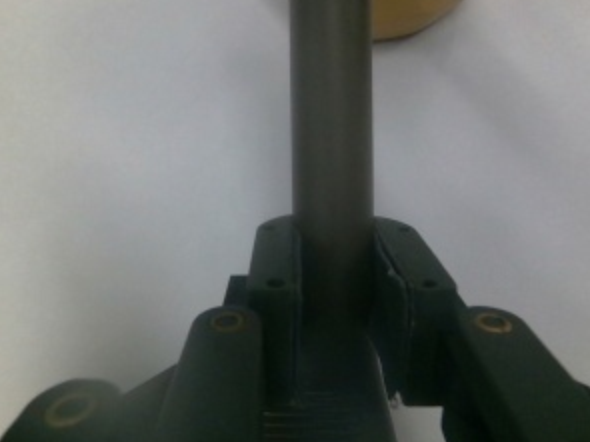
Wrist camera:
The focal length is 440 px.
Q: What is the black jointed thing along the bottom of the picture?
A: A two-fingered gripper
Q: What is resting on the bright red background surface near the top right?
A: The surface is white, not red; a tan, rounded object is there
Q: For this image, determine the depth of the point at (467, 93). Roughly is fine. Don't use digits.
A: seventeen centimetres
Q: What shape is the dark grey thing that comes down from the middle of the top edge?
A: A straight cylinder, like a rod
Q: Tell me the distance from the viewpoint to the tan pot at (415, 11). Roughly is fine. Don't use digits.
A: sixteen centimetres
